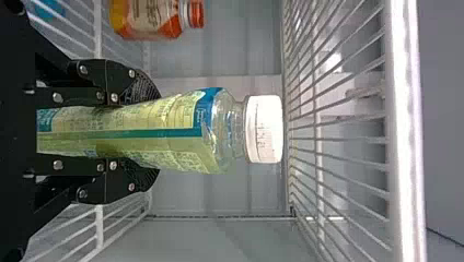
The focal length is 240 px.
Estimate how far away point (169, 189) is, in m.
0.488
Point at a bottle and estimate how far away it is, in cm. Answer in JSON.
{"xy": [187, 132], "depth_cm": 12.7}
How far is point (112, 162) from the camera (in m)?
0.132
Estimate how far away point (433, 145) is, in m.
0.352
